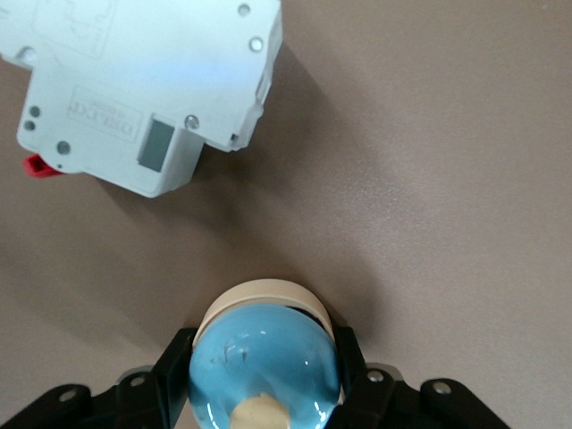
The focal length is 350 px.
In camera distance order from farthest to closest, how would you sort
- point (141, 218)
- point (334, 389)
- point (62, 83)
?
point (141, 218), point (334, 389), point (62, 83)

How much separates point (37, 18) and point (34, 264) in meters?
0.099

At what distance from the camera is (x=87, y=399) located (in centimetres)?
10.3

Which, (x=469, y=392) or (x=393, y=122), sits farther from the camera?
(x=393, y=122)

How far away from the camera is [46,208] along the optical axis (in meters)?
0.141

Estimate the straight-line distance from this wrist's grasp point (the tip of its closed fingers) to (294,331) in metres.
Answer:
0.050

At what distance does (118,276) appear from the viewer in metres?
0.147

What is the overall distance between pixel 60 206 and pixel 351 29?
13.4 cm

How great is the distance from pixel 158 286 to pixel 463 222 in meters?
0.130

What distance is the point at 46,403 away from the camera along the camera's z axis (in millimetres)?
100

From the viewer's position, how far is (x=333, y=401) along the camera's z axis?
0.119 meters

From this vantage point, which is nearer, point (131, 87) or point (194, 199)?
point (131, 87)

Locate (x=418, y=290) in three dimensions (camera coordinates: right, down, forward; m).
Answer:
(0.056, 0.032, 0.147)

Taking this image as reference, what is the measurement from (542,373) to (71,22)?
223mm

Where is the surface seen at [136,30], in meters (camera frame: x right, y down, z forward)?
(-0.042, -0.052, 0.096)

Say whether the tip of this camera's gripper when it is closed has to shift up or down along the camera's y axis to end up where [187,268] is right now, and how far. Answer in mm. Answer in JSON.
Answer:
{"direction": "up", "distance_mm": 37}

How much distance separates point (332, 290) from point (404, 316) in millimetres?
34

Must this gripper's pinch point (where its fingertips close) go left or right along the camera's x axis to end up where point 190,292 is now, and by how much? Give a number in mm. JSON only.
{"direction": "left", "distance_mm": 31}

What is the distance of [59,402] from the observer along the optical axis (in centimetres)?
10.0

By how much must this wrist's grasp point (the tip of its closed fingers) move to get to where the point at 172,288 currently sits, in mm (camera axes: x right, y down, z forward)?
(-38, -29, -16)

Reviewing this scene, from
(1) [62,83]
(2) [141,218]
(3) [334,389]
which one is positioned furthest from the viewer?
(2) [141,218]

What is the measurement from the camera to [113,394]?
111 mm

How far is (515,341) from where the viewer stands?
15.2 centimetres

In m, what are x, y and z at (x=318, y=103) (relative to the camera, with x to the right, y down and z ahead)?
(0.012, -0.043, 0.132)

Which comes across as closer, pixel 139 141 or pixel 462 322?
pixel 139 141

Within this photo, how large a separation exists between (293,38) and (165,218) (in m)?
0.086

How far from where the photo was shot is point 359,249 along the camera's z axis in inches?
5.66
